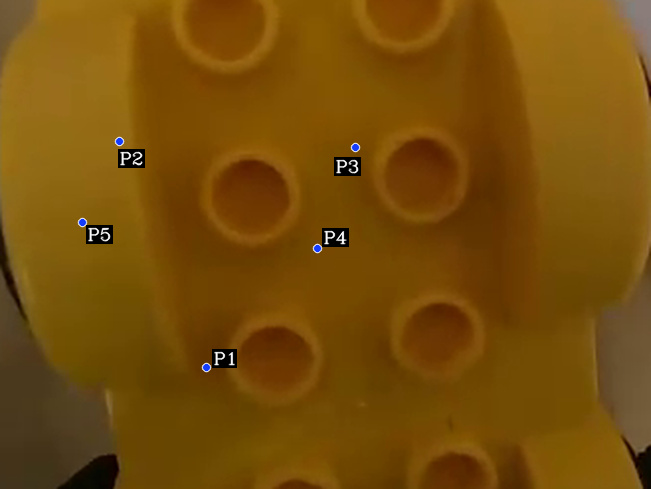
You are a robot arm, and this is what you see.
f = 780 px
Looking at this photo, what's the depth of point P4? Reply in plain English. Depth: 7.0 centimeters.
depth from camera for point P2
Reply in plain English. Estimated at 6.2 centimeters.
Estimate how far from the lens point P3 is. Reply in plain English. 6.9 centimeters or so.
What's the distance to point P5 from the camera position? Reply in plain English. Its depth is about 6.2 centimeters.
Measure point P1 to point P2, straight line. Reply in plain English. About 2.3 centimeters, straight-line.
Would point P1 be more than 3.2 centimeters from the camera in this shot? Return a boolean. True
